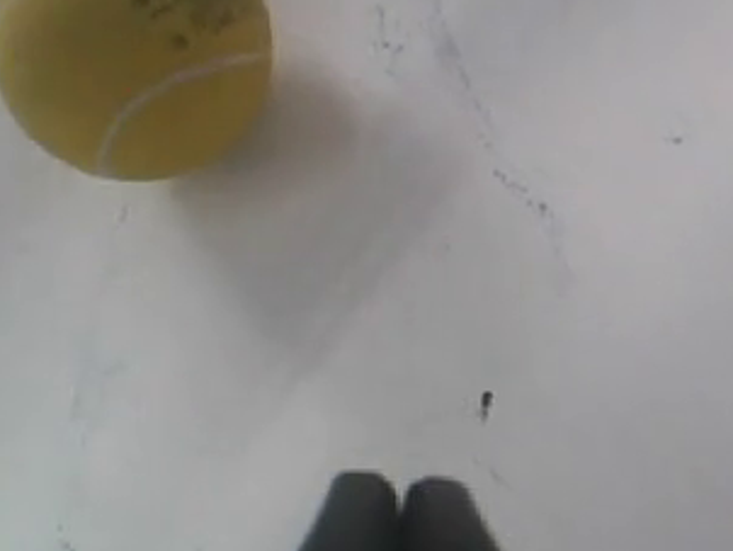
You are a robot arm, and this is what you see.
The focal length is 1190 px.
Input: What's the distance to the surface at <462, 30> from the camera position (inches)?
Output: ~10.8 inches.
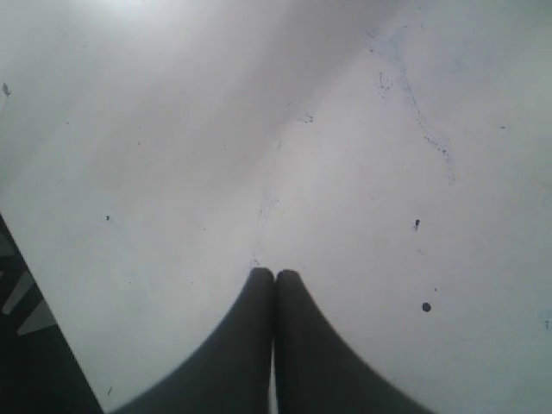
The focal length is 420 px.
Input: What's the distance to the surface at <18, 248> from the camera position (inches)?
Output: ~14.3 inches.
